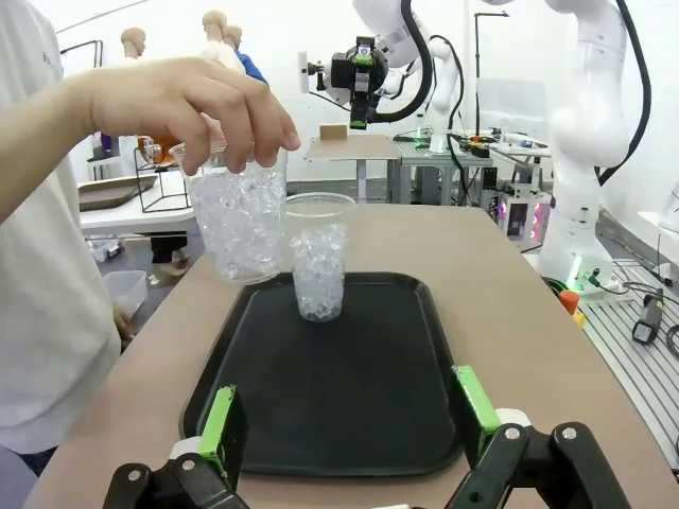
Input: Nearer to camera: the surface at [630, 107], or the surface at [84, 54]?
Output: surface at [630, 107]
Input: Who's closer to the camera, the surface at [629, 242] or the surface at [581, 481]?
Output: surface at [581, 481]
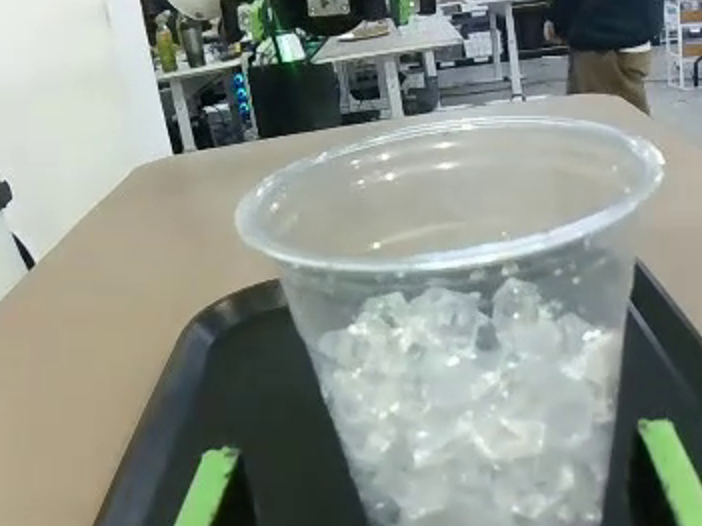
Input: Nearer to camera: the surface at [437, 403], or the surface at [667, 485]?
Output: surface at [667, 485]
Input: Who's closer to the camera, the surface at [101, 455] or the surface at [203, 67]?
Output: surface at [101, 455]
